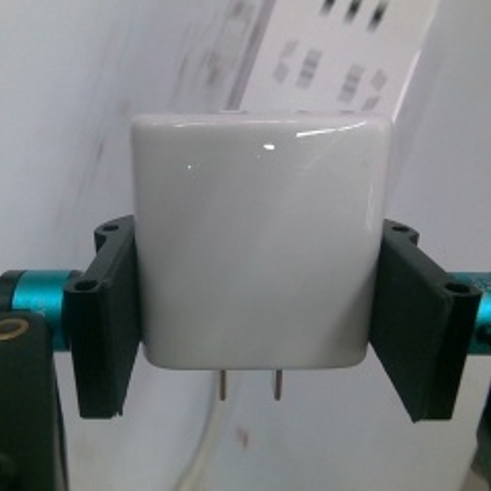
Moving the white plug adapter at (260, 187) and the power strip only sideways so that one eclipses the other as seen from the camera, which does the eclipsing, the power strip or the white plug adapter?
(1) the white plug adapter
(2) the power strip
(1) the white plug adapter
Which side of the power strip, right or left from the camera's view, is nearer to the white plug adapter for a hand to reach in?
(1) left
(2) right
(1) left
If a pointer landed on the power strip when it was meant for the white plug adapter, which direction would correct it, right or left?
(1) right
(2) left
(2) left
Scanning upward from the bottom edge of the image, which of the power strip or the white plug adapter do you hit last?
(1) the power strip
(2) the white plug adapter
(1) the power strip
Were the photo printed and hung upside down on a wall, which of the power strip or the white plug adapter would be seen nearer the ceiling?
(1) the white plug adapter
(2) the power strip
(1) the white plug adapter
